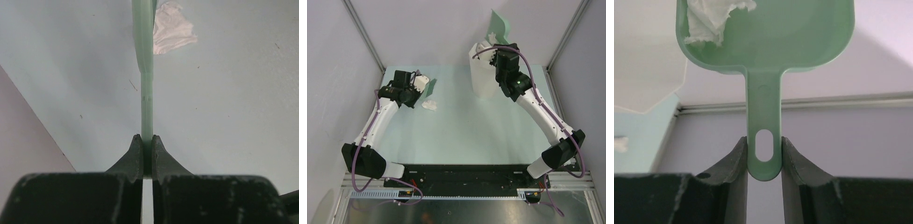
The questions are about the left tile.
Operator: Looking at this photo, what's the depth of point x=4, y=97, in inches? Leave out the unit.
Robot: 17
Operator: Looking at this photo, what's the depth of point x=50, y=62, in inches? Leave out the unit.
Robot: 15
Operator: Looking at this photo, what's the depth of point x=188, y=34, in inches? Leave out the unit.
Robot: 12
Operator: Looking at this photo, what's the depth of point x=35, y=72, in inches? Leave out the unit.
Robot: 15
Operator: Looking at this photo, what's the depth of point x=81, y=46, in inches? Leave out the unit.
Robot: 14
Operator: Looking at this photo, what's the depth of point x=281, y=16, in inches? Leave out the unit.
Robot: 10
